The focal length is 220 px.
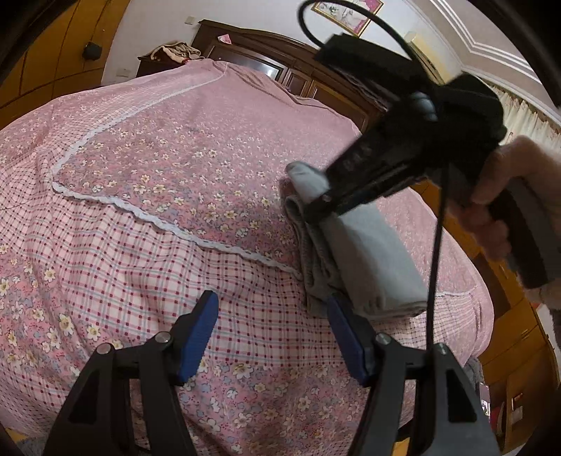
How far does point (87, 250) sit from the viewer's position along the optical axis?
0.379 ft

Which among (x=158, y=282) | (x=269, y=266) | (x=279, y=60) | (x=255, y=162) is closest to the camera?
(x=158, y=282)

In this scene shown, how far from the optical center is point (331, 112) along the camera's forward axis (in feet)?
5.558

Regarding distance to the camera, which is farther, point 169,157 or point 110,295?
point 169,157

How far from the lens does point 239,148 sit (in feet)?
1.158

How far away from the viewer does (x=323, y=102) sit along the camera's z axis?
79.46 inches

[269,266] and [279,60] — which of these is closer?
[269,266]

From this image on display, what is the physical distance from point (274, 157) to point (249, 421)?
1.302 feet

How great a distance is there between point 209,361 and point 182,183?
0.186 m

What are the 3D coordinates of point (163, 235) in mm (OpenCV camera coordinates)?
(-93, -2, 167)

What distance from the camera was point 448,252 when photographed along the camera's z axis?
0.602m

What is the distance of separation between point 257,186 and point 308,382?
24.2cm

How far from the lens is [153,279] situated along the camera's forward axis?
13.4cm

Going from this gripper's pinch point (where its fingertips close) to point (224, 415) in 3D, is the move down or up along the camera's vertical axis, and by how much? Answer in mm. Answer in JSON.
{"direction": "down", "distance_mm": 71}

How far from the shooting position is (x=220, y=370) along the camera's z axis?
0.375 feet

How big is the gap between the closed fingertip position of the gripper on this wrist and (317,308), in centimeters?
7.2

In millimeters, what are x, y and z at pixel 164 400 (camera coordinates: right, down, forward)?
(-31, 47, 43)

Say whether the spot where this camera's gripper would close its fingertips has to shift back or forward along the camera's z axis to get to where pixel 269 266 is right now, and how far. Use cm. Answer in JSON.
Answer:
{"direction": "forward", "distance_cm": 6.8}

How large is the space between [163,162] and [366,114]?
2.632 meters

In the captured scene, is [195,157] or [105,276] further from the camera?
[195,157]

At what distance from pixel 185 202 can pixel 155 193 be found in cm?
3.3

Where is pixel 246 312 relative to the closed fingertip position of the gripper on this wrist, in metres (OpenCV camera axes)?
(-0.019, 0.021, 0.024)

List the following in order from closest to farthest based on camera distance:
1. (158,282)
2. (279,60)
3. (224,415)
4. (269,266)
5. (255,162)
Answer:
(224,415)
(158,282)
(269,266)
(255,162)
(279,60)

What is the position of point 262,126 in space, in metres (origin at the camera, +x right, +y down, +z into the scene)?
(-0.027, -0.295, 0.515)

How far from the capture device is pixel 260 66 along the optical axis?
5.678ft

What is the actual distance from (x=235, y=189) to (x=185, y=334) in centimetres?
21.0

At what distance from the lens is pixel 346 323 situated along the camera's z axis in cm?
8.7
